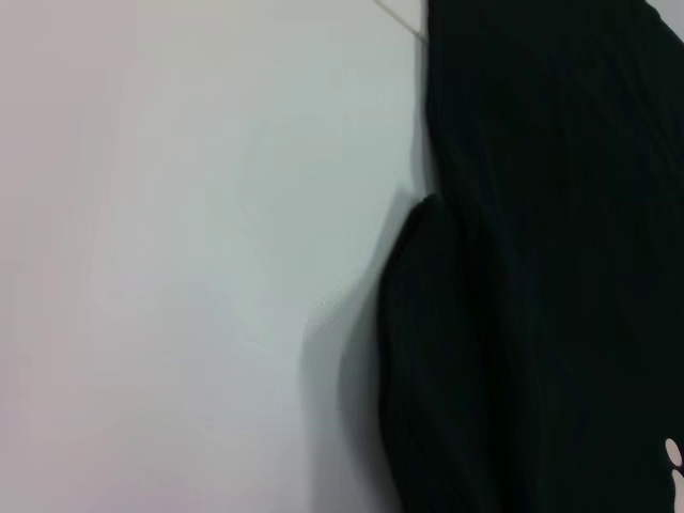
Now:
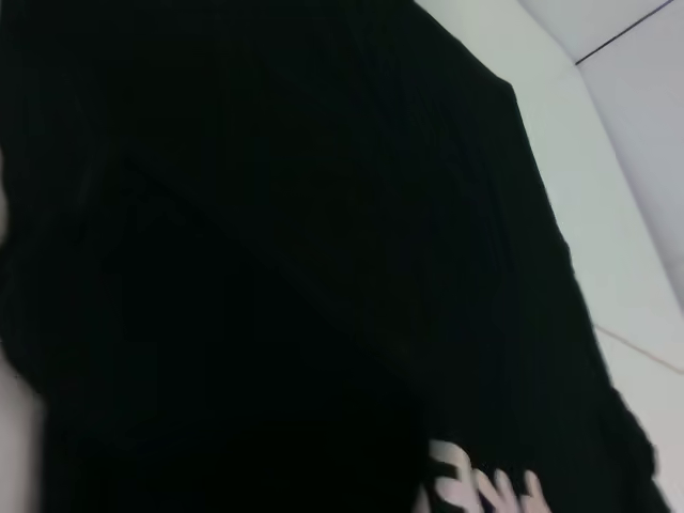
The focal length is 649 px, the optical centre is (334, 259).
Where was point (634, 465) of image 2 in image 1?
out of view
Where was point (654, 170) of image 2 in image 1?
out of view
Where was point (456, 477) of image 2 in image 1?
out of view
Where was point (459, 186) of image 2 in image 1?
out of view
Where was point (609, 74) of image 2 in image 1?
out of view
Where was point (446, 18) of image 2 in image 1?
out of view
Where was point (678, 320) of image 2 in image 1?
out of view
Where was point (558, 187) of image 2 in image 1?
out of view
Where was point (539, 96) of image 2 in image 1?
out of view
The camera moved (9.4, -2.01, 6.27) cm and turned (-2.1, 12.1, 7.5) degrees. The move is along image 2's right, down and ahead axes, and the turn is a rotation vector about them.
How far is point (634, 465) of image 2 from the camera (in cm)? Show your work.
In image 1: out of view, so can't triangulate
Depth ≈ 48.7 cm
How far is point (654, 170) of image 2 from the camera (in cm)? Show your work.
In image 1: out of view, so can't triangulate
Depth ≈ 92.4 cm
